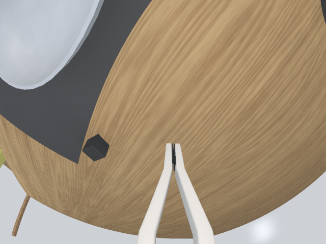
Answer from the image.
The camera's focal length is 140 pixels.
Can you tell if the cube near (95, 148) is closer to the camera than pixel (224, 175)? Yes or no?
Yes

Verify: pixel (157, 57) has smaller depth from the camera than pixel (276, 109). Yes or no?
Yes

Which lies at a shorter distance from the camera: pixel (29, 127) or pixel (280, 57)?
Pixel (280, 57)

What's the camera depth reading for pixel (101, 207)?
32.2 cm

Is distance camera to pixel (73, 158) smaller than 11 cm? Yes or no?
No

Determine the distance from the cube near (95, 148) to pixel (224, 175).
20.3 cm

